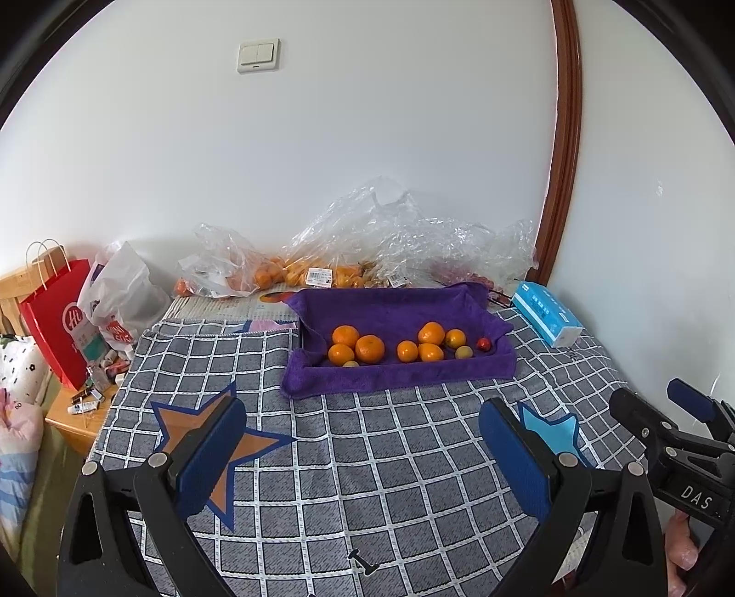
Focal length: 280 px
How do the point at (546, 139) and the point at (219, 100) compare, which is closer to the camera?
The point at (219, 100) is closer to the camera.

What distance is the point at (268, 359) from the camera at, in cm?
That's 39.1 cm.

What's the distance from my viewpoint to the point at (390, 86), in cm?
I'd say 45.6 cm.

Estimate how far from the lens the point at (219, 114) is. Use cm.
Depth: 42.8 cm.

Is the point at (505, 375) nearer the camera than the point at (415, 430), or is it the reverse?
The point at (415, 430) is nearer.

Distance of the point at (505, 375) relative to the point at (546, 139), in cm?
Approximately 67.7 cm.

